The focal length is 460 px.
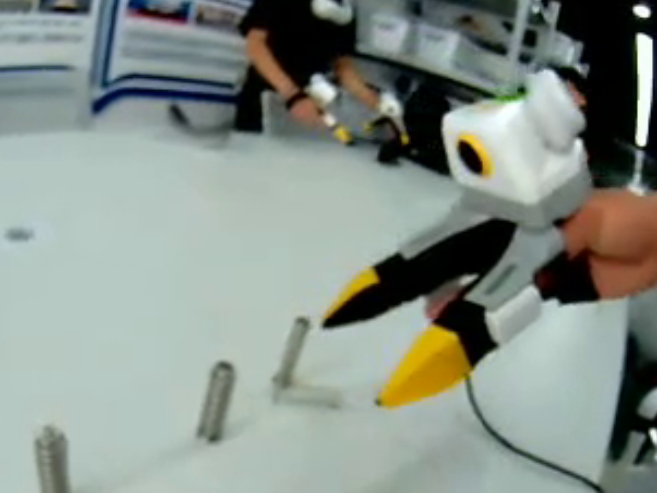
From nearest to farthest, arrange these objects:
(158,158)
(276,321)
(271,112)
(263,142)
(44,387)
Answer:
(44,387), (276,321), (158,158), (263,142), (271,112)

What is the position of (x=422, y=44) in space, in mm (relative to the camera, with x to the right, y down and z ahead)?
(595, -1180, 2501)

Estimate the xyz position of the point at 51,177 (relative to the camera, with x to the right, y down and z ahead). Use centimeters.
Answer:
(-42.0, -12.6, 62.9)

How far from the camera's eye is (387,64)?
265.2 cm

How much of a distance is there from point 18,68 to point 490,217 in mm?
2147

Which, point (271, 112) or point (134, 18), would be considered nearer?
point (271, 112)

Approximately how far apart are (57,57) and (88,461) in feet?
7.095

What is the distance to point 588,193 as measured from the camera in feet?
0.793

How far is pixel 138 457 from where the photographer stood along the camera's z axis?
0.232m

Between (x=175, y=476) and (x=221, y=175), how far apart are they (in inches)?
26.83

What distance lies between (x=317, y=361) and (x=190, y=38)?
238.7 centimetres

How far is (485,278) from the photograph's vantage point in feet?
0.769

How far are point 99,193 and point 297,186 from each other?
410mm

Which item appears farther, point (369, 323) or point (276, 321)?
point (369, 323)

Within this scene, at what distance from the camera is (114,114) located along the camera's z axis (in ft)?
7.053

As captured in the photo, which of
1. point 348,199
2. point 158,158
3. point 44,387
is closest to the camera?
point 44,387

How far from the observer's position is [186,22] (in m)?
2.233

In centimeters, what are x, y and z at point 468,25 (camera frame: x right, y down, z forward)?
(120.8, -180.7, 335.0)

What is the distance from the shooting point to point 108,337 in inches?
12.76

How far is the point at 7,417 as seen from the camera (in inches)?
8.57

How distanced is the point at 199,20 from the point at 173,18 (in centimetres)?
16.9

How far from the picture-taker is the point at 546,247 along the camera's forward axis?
0.230 m

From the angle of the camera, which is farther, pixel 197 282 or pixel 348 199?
pixel 348 199
